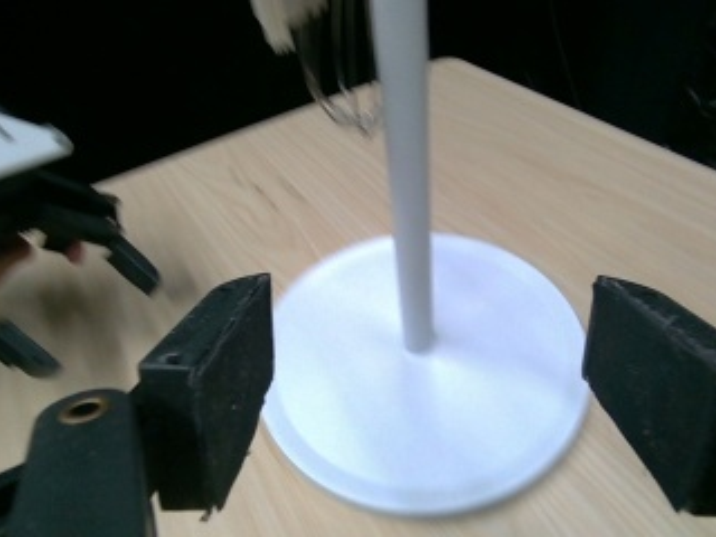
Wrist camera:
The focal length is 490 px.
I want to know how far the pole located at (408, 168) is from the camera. 211 mm.
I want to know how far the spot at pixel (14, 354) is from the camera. 264 mm.
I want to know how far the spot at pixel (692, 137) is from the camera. 1416 mm.
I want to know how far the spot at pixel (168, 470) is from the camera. 70 mm.
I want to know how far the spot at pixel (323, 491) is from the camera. 258 mm.
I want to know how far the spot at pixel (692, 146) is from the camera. 1444 mm.
